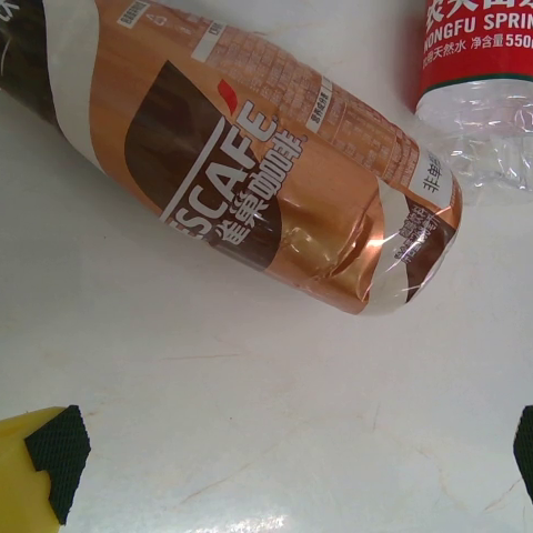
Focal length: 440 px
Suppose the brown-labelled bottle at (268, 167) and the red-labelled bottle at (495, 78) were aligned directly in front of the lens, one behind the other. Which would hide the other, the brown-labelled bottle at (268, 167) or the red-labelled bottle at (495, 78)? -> the brown-labelled bottle
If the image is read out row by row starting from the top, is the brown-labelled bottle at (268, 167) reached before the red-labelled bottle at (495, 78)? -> no
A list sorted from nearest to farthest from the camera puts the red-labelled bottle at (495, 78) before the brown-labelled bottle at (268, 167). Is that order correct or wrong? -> wrong
